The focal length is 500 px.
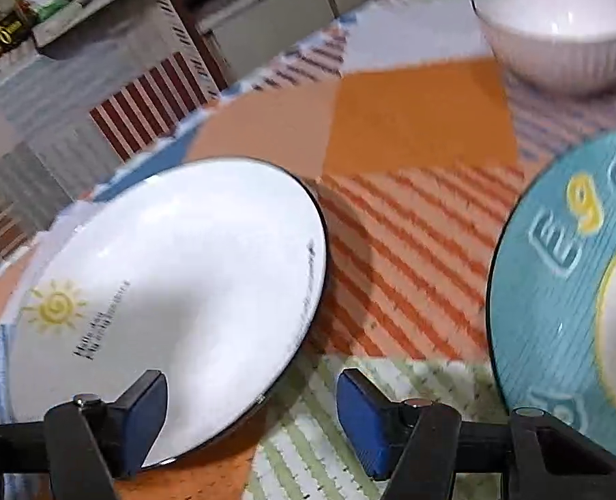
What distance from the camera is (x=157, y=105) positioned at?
1.102 m

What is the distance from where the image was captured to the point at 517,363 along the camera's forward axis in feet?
0.533

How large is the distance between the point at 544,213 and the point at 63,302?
10.99 inches

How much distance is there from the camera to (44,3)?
109.2 cm

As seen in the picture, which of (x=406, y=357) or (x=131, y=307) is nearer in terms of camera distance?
(x=406, y=357)

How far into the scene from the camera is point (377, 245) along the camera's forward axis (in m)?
0.265

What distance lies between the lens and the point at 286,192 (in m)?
0.270

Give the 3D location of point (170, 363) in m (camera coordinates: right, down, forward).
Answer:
(-0.071, 0.059, 0.254)

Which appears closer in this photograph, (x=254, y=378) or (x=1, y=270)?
(x=254, y=378)

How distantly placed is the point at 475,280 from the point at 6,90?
1021 millimetres

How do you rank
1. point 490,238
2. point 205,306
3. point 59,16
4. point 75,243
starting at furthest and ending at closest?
point 59,16
point 75,243
point 205,306
point 490,238

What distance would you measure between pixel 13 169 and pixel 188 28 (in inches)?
19.82

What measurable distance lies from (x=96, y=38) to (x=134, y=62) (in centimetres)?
10.6

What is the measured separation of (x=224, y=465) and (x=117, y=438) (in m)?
0.130

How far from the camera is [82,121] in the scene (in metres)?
1.019

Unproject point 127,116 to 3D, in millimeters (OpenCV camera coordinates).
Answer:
(-404, -306, 1075)

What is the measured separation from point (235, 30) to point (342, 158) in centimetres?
92.8

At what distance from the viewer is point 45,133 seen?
3.226 feet

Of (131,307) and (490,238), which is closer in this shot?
(490,238)

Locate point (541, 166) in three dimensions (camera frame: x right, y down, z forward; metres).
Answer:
(0.131, -0.047, 0.261)

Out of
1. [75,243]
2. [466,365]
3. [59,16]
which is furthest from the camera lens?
[59,16]

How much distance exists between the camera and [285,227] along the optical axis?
266mm

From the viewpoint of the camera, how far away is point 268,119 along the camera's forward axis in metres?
0.384
